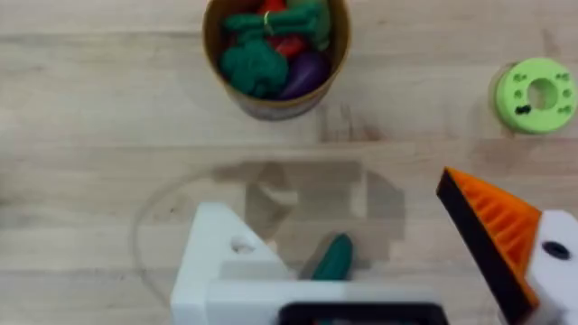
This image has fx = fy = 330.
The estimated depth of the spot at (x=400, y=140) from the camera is 397 mm.
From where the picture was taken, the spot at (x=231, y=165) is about 390 mm away.
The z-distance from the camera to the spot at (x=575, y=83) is 406 mm.
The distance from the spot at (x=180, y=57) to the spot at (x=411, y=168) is 310 mm.
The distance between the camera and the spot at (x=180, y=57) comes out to 399 mm.
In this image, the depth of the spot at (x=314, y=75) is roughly 349 mm.
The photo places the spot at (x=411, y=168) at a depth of 395 mm.
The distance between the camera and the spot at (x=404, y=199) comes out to 392 mm.
